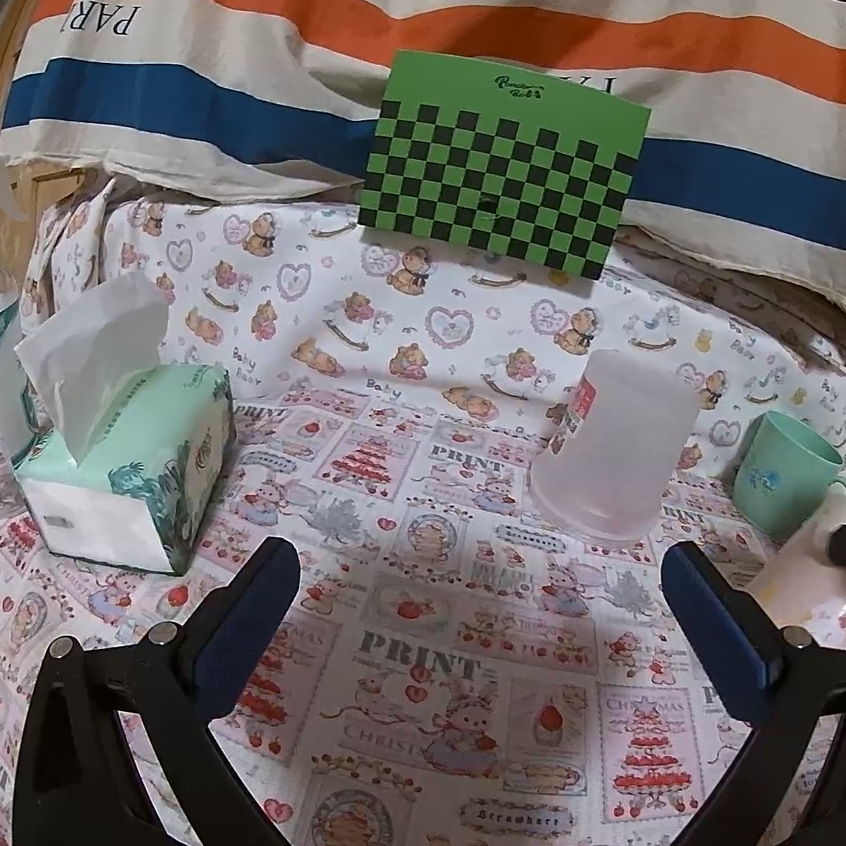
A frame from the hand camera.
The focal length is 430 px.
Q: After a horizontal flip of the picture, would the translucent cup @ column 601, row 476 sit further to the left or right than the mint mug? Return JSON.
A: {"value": "right"}
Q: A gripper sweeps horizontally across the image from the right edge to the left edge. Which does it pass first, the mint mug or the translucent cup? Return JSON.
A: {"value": "the mint mug"}
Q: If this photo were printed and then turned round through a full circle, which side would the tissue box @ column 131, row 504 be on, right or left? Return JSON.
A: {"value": "left"}
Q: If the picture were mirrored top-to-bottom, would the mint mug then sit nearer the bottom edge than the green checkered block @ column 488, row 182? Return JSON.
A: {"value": "no"}
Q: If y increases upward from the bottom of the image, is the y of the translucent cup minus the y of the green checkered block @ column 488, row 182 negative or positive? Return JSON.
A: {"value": "negative"}
